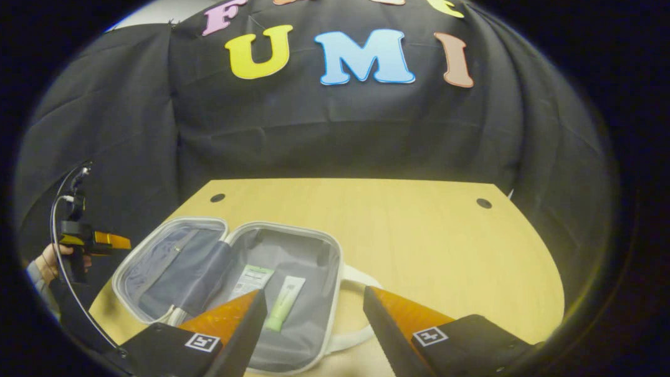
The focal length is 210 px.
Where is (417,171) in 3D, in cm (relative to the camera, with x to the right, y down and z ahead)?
(34.8, -8.8, 78.7)

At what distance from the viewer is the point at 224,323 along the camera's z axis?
0.074m

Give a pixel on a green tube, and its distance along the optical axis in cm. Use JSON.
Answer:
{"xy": [286, 293], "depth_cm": 28.2}

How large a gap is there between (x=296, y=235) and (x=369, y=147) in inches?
21.82

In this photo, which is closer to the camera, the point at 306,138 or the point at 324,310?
the point at 324,310

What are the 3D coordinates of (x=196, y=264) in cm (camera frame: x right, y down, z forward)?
(-21.7, 13.3, 23.6)

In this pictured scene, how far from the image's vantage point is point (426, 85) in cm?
62.8

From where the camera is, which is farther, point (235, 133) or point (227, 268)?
point (235, 133)

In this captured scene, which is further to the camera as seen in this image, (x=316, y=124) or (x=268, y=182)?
(x=316, y=124)

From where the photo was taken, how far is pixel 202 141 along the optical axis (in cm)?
83.6

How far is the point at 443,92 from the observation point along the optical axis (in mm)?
627

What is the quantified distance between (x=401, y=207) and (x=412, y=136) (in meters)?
0.386

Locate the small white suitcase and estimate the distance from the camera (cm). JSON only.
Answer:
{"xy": [311, 241], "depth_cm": 34.7}

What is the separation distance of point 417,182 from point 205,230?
62.7cm

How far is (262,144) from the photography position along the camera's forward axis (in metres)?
0.821

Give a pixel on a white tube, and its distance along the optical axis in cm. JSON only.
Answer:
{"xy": [248, 280], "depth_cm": 29.7}

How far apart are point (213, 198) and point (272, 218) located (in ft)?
0.954

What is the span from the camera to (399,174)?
808 millimetres

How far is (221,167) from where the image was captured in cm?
88.4

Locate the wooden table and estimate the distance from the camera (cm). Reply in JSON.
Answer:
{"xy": [442, 250], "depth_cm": 36.3}

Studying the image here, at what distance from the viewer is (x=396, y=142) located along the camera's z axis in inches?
29.61
